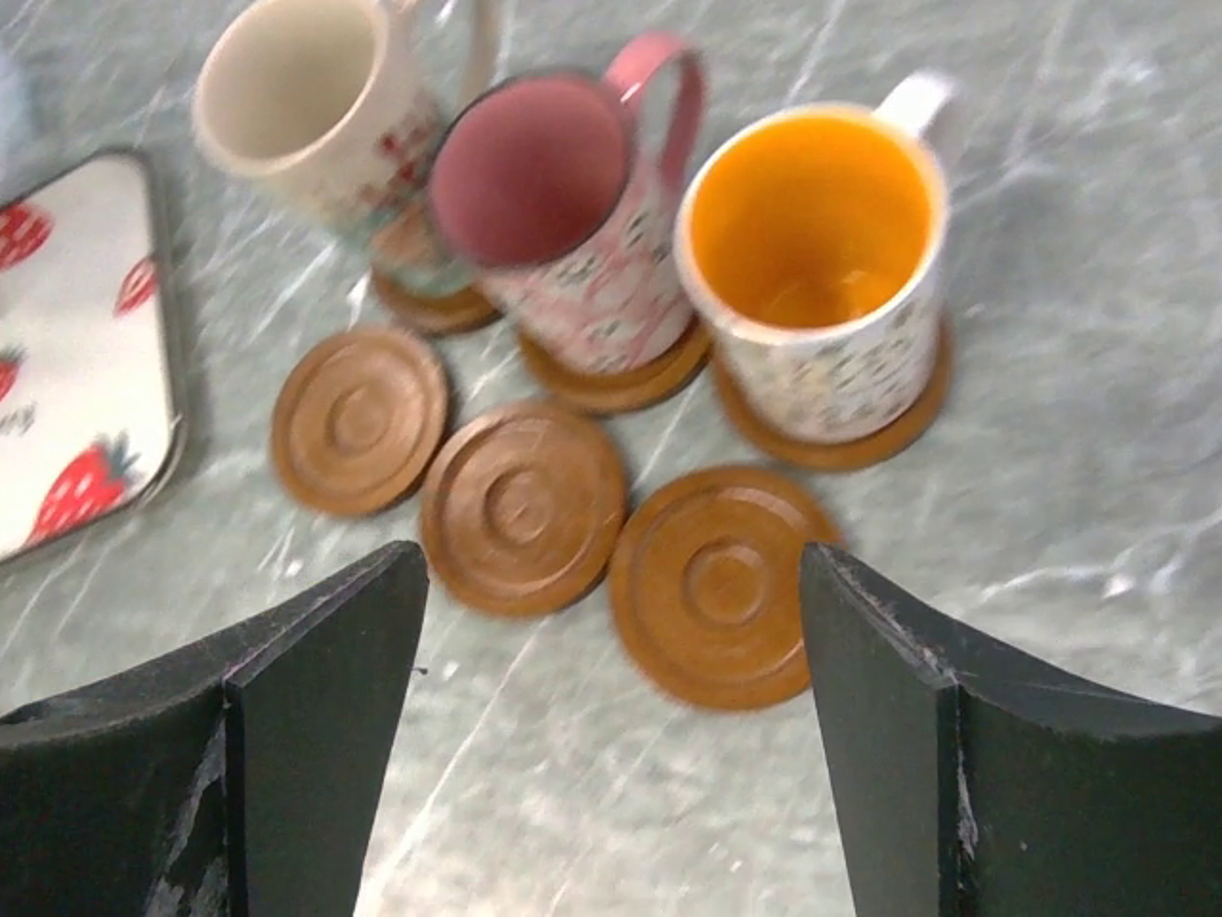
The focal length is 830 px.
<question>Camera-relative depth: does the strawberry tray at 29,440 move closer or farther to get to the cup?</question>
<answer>closer</answer>
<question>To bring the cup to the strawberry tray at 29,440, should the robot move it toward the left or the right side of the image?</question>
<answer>left</answer>
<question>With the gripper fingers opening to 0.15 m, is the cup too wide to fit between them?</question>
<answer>no</answer>
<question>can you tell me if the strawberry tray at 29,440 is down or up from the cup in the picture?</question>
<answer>down</answer>
